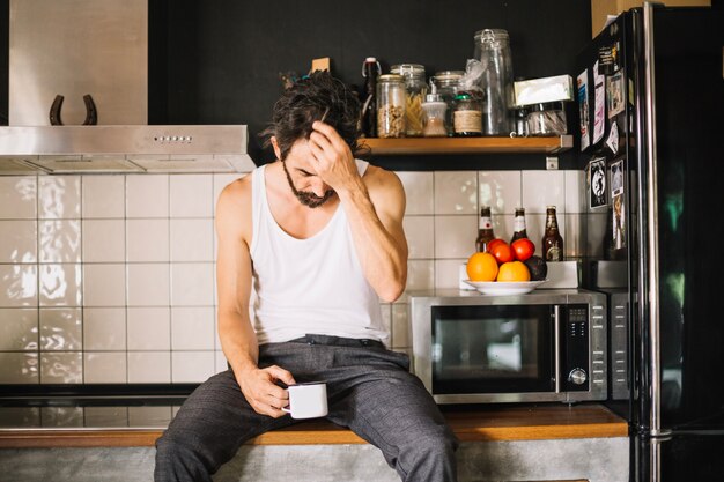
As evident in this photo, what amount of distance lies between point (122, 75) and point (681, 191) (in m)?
1.60

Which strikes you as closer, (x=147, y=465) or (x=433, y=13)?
(x=147, y=465)

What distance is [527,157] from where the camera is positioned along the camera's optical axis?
7.43ft

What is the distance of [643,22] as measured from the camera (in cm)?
168

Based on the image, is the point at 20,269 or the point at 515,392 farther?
the point at 20,269

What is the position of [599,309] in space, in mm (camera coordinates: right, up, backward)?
(657, -189, -1813)

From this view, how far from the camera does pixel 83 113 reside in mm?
1955

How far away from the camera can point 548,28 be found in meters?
2.27

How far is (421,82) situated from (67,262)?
1332 millimetres

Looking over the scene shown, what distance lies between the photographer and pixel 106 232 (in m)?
2.21

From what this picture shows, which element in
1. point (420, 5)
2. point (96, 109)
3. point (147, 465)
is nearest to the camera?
point (147, 465)

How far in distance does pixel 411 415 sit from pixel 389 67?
4.23 feet

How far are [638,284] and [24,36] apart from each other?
6.18 ft

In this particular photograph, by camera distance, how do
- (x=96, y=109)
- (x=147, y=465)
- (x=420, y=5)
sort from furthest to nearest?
(x=420, y=5), (x=96, y=109), (x=147, y=465)

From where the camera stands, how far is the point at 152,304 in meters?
2.22

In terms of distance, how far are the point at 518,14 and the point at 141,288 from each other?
5.25 feet

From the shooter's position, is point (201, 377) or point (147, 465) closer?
point (147, 465)

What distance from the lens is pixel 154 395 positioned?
215 cm

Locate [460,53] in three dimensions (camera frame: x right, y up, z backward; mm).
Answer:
(340, 645, -2258)

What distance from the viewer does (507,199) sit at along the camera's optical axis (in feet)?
7.39

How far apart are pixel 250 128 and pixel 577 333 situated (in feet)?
4.10

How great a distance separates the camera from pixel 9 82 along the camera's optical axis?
77.5 inches

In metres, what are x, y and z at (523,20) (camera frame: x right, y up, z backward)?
(0.56, 0.76, -2.27)
